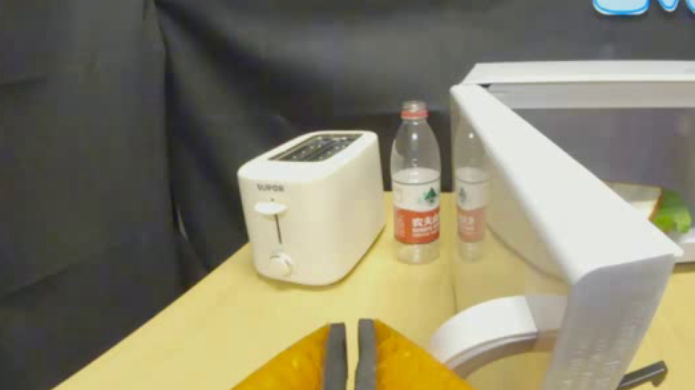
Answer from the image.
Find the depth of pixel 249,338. 461 mm
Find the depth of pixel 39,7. 553 mm
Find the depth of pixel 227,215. 1018 mm
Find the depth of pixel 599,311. 104 mm
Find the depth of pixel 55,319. 653 mm
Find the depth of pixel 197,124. 919 mm
